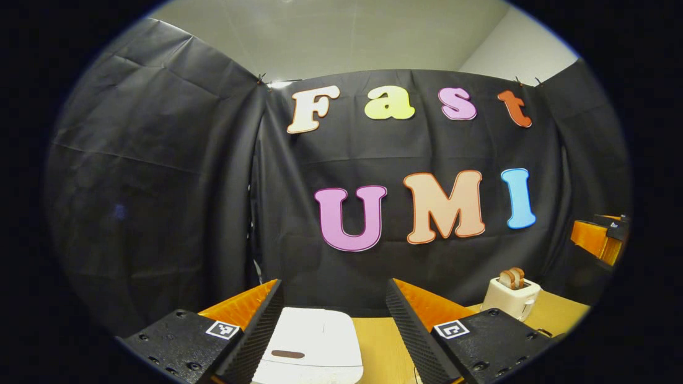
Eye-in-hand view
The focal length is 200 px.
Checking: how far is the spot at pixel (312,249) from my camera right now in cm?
Somewhere near 75.3 centimeters.
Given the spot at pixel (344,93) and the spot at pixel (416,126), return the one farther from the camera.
That's the spot at pixel (344,93).
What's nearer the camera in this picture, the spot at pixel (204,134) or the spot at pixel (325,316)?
The spot at pixel (325,316).
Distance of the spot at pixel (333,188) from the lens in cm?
79.2 centimeters or so.
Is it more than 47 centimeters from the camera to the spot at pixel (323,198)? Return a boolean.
True
